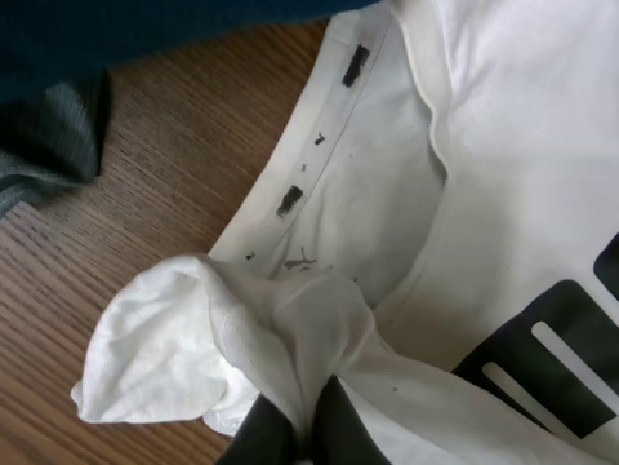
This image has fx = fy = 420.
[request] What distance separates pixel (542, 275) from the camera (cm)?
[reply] 18.1 centimetres
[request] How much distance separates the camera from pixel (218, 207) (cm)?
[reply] 17.1 centimetres
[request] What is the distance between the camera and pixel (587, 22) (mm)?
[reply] 147 millimetres
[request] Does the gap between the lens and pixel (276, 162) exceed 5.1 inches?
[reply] Yes
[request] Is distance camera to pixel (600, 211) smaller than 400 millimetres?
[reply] Yes
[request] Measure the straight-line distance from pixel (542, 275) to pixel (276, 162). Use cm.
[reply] 12.4 centimetres
